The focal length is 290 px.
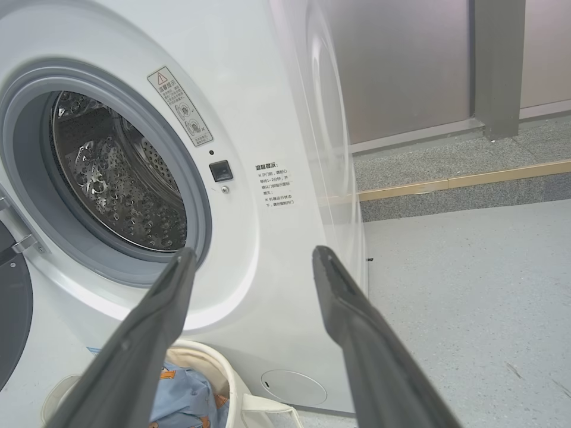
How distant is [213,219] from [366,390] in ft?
1.052

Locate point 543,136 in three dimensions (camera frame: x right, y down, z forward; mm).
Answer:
(824, -249, 994)

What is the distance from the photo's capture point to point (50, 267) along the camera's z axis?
1.660 ft

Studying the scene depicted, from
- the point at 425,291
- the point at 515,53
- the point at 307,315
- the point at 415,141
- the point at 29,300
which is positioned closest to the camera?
the point at 307,315

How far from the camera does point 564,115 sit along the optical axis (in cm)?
104.3

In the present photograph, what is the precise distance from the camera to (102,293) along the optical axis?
522 mm

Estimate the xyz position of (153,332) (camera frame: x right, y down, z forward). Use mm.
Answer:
(-33, 30, 70)

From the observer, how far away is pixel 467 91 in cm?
106.8

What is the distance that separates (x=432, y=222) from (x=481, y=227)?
12.6 cm

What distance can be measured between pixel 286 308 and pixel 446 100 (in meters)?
1.046

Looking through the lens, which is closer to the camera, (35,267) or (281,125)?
(281,125)

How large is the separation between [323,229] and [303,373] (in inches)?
10.88

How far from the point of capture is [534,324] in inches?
23.70

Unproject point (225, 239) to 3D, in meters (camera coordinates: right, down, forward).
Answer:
(-0.079, 0.034, 0.380)

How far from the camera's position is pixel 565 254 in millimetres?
729

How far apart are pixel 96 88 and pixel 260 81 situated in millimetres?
192

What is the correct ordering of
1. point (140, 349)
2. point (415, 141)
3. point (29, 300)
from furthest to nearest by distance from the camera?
point (415, 141) > point (29, 300) > point (140, 349)

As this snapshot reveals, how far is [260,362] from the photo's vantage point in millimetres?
477

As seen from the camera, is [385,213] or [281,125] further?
[385,213]

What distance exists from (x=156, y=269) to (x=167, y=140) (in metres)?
0.248

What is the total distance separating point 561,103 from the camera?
1.021 metres

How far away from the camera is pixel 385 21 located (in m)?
0.984

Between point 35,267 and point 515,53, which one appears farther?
point 515,53
